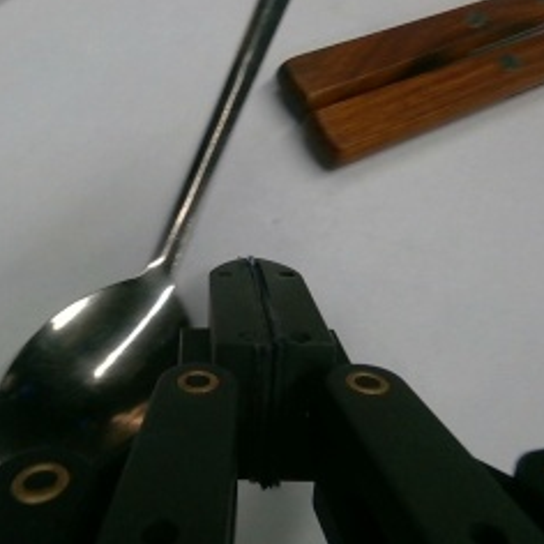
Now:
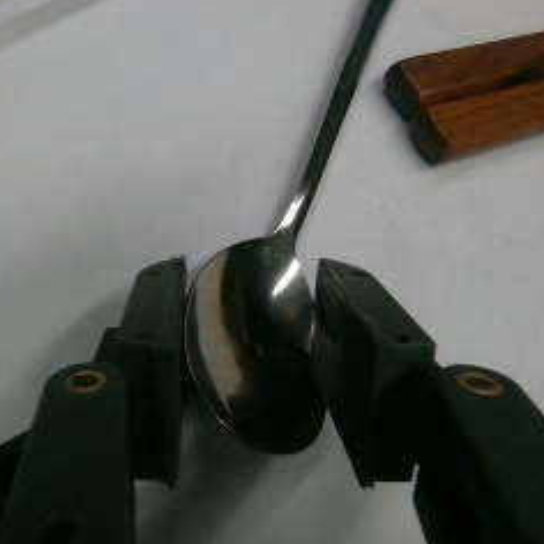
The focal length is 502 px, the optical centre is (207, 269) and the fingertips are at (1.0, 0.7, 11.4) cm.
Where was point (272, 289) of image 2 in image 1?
[140, 326]
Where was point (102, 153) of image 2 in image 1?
out of view
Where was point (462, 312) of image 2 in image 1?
[358, 330]
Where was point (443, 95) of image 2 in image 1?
[334, 94]
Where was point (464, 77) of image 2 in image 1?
[357, 72]
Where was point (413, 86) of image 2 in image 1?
[301, 88]
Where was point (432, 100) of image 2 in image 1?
[322, 101]
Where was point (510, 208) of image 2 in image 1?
[414, 209]
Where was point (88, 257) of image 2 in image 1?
out of view
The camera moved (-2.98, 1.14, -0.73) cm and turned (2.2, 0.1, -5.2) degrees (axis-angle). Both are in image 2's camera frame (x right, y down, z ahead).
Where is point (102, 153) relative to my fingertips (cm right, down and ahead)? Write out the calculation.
Same point in image 1: out of view, so can't triangulate
Estimated depth: about 13.4 cm
Right of the camera = (x - centre x) * depth / focal length = (102 - 207) * 13.4 / 502 = -2.8 cm
Down from the camera = (y - centre y) * depth / focal length = (153 - 269) * 13.4 / 502 = -3.1 cm
Offset = (right, down, depth) - fingertips = (-2.8, -3.1, 13.4) - (1.0, 0.7, 11.4) = (-3.8, -3.8, 2.0) cm
Is that point where the fingertips would close? no
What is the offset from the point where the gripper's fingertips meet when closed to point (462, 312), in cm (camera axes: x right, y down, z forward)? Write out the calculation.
Same point in image 1: (358, 330)
Lens distortion: small
With the camera's turn undone = (358, 330) rotated by (-2.2, -0.1, 5.2) degrees = (351, 363)
Shift in x = 351 - 462 = -111 px
Pixels from centre = 351 - 207 = 144 px
Depth = (focal length * move right - pixels from centre * move ahead) / shift = (502 * (-2.98) - 144 * (-0.73)) / (-111) = (-1495.96 - (-105.12)) / (-111) = -1390.84 / (-111) = 12.5 cm
Right of the camera = (x - centre x) * depth / focal length = (462 - 207) * 12.5 / 502 = 6.3 cm
Down from the camera = (y - centre y) * depth / focal length = (312 - 269) * 12.5 / 502 = 1.1 cm
Offset = (right, down, depth) - fingertips = (6.3, 1.1, 12.5) - (1.0, 0.7, 11.4) = (5.3, 0.4, 1.1) cm
Is that point where the fingertips would close? no
